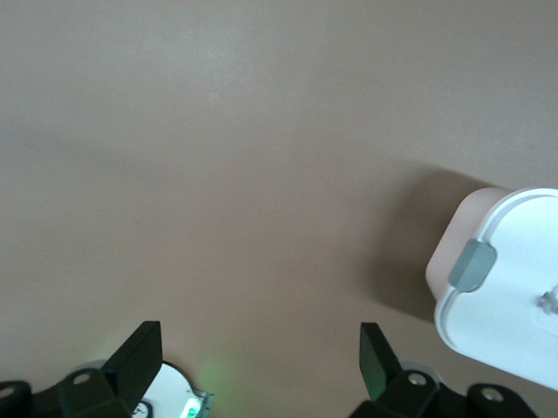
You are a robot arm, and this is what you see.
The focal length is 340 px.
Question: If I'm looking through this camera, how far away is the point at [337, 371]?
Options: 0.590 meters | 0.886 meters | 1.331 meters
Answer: 0.590 meters

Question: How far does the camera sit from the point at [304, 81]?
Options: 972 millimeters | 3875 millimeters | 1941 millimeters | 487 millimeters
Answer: 487 millimeters

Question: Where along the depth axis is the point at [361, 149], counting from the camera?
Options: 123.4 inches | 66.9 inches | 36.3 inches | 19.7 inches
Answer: 19.7 inches

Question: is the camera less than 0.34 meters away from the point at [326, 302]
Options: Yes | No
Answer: No

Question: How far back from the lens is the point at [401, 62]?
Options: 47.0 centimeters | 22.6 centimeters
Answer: 47.0 centimeters

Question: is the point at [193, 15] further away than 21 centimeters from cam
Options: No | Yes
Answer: Yes

